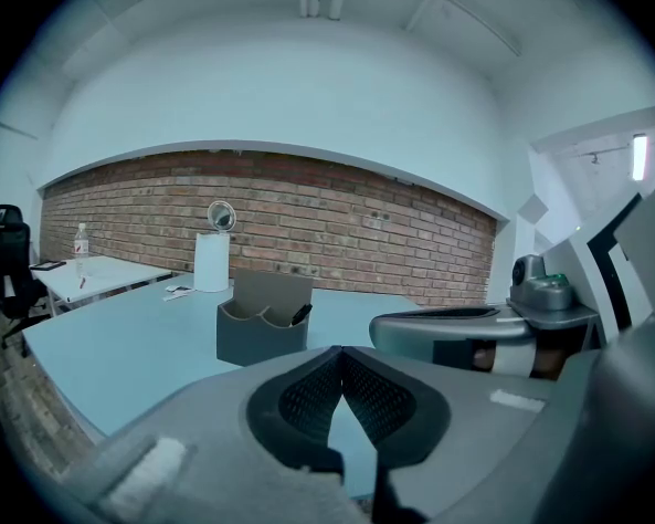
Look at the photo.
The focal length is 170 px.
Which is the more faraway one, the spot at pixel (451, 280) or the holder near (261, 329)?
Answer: the spot at pixel (451, 280)
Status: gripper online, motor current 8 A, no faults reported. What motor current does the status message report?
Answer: 8 A
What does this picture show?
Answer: It shows a wide-angle view from a gripper over a pale table with a grey container on it, in a white room with a brick wall section.
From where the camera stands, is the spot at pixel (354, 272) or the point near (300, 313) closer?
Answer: the point near (300, 313)
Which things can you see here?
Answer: A grey box-like holder, a white cylinder, a small round mirror, a plastic bottle, tables, a black chair, a brick wall and robot grippers.
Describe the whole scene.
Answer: A gripper with black jaws faces a pale table holding a grey box-like container with a dark item in it, with a white cylinder and a round mirror behind. Another table with a bottle and a black chair are on the left, and a second gripper-like device is on the right. A long brick section runs along the white wall at the back.
